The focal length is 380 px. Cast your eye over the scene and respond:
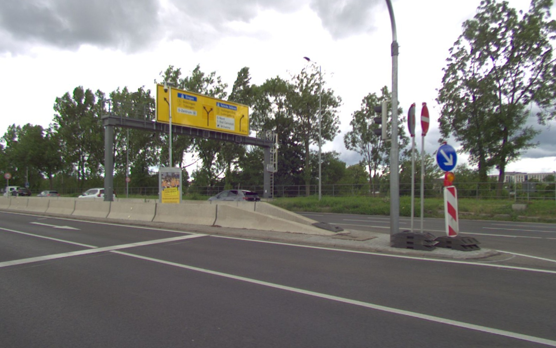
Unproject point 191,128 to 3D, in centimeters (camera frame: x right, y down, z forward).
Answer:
(-627, -317, 2705)

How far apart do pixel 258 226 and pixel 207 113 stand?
18.3m

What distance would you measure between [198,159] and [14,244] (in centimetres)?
4637

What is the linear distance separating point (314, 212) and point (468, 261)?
21.4 metres

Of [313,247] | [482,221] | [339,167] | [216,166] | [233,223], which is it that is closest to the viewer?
[313,247]

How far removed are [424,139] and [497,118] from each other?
82.0ft

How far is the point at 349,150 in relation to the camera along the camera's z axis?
36.6 m

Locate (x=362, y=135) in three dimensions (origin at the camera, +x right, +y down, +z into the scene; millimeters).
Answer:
(8635, -3807, 38847)

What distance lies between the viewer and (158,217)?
1474 cm

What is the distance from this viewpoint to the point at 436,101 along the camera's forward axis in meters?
33.5

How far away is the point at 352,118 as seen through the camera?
123ft

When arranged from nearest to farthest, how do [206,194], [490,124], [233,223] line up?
[233,223]
[490,124]
[206,194]

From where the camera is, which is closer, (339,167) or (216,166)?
(339,167)

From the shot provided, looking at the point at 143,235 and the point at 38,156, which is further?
the point at 38,156

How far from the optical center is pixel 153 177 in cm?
6321

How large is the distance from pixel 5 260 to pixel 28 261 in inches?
20.0

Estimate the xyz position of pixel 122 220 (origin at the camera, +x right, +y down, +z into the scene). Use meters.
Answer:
(-6.84, 2.00, 16.18)

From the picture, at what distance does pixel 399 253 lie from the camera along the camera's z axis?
811 cm

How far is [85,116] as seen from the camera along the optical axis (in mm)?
68057

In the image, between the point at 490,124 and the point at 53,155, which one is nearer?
the point at 490,124

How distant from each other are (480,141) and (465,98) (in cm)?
342

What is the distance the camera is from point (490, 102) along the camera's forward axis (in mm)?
28736

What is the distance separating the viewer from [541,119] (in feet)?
100
